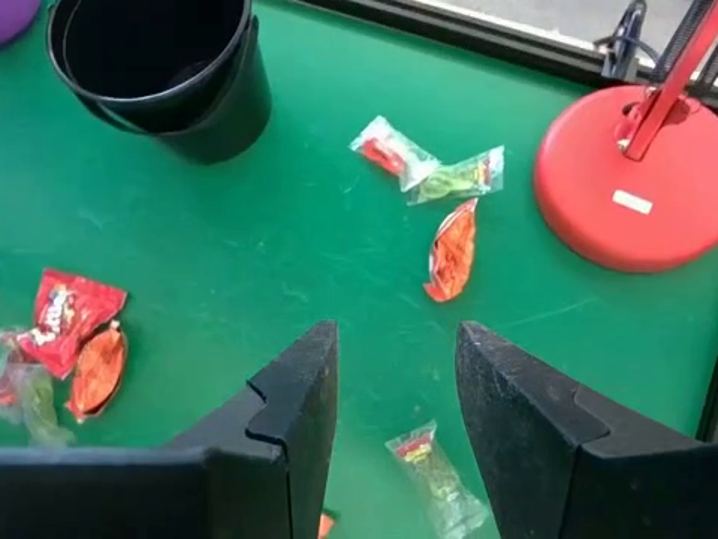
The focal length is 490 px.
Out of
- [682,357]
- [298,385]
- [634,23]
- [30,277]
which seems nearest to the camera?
[298,385]

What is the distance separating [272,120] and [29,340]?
0.27 metres

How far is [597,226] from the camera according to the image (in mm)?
348

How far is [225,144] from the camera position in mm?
402

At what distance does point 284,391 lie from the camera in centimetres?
7.3

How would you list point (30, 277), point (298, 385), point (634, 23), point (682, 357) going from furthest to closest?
point (30, 277)
point (634, 23)
point (682, 357)
point (298, 385)

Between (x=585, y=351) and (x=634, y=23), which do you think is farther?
(x=634, y=23)

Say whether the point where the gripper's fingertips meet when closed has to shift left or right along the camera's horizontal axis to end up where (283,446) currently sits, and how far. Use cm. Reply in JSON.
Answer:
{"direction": "left", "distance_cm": 2.1}

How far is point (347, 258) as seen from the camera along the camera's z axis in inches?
15.30

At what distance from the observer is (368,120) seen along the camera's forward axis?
421 millimetres

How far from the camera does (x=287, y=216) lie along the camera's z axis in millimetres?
405

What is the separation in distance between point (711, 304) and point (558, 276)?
0.11 metres

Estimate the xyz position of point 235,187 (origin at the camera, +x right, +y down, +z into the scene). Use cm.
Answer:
(-10.6, -7.0, 41.8)

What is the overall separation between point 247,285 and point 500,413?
13.03 inches

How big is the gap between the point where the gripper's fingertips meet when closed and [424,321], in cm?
26.2

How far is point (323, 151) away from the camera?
41.8 centimetres

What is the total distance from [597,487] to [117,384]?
0.39 meters

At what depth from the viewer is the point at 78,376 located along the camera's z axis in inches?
14.48

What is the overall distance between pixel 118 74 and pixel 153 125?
0.10 meters

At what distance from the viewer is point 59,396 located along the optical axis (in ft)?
1.25

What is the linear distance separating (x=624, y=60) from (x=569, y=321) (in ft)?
0.69

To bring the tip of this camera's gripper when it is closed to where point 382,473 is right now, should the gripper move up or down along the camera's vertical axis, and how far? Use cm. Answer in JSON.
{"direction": "down", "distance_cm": 12.4}

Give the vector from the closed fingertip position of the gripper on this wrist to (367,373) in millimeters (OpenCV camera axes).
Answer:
(-5, 59, 252)

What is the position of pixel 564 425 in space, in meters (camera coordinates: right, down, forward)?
(0.027, 0.020, 0.063)

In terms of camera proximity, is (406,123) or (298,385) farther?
(406,123)

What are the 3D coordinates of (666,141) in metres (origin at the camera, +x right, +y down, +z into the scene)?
(0.226, -0.094, 0.354)

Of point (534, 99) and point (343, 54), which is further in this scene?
point (343, 54)
